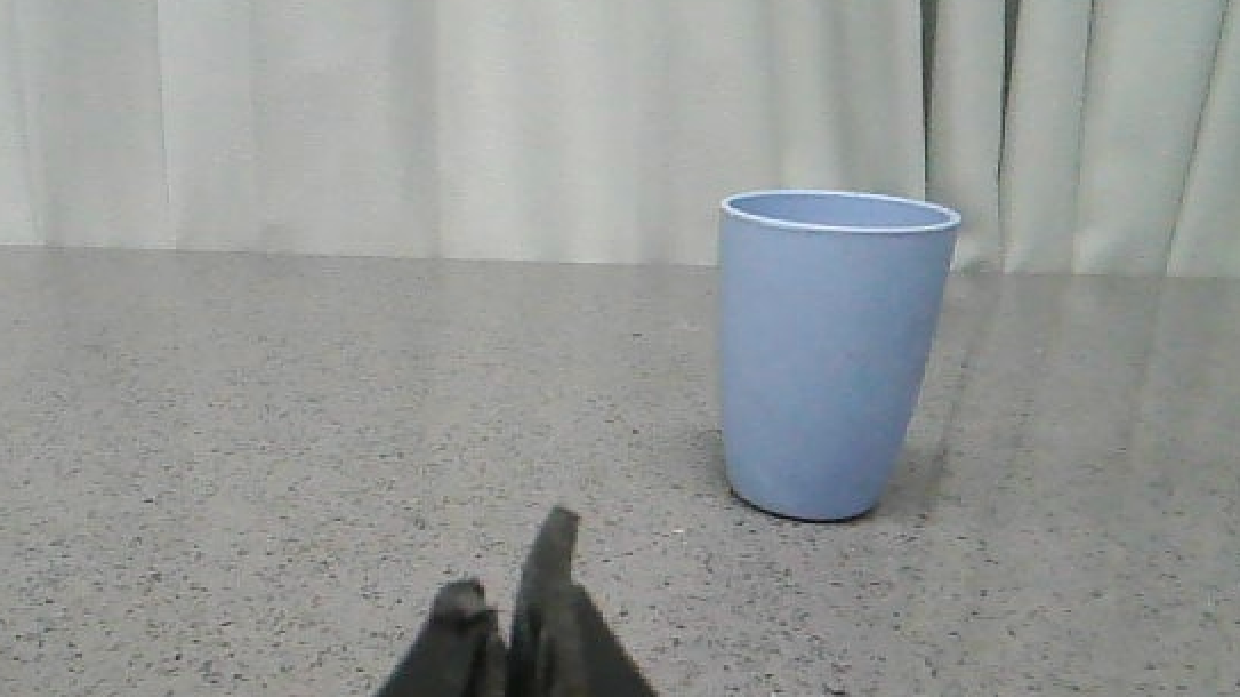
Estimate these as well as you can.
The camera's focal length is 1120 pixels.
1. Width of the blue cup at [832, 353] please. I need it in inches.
2.7 inches.
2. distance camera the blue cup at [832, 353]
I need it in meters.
0.363 meters.
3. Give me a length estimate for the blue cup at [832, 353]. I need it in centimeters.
12.2 centimeters.
